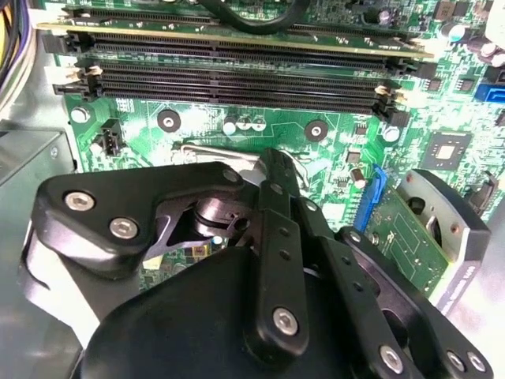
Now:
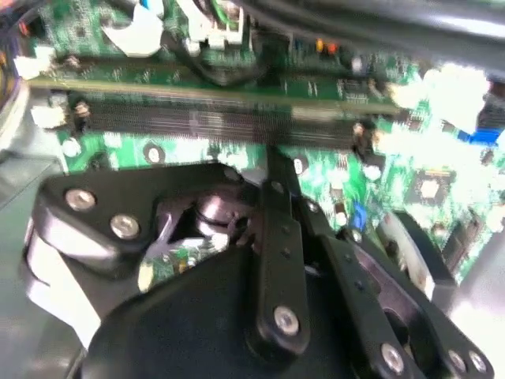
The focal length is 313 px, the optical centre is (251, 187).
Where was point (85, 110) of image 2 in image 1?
[99, 71]
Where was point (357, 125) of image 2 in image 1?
[379, 85]
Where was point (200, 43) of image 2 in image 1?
out of view
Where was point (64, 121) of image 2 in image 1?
[77, 83]
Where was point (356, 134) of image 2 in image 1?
[377, 93]
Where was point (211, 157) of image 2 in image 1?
[228, 124]
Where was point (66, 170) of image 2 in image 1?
[73, 142]
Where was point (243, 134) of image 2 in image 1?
[263, 97]
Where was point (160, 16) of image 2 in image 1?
out of view
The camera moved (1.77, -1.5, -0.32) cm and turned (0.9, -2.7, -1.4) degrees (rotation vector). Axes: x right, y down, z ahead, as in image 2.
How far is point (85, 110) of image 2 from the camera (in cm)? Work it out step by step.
Same point in image 1: (99, 71)
Lens distortion: small
Without the rotation = (99, 71) rotated by (-0.9, 2.7, 1.4) degrees = (120, 76)
Shift in x = 120 - 85 = 35 px
Pixels from centre = 120 - 251 = -131 px
Depth = (focal length · move right - pixels from centre · move ahead) / shift = (313 · 1.77 - (-131) · (-0.32)) / 35 = (554.01 - 41.92) / 35 = 512.09 / 35 = 14.6 cm
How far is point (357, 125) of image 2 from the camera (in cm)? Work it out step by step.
Same point in image 1: (379, 85)
Lens distortion: small
Without the rotation = (379, 85) rotated by (-0.9, 2.7, 1.4) degrees = (398, 92)
Shift in x = 398 - 357 = 41 px
Pixels from centre = 398 - 251 = 147 px
Depth = (focal length · move right - pixels from centre · move ahead) / shift = (313 · 1.77 - 147 · (-0.32)) / 41 = (554.01 - (-47.04)) / 41 = 601.05 / 41 = 14.7 cm
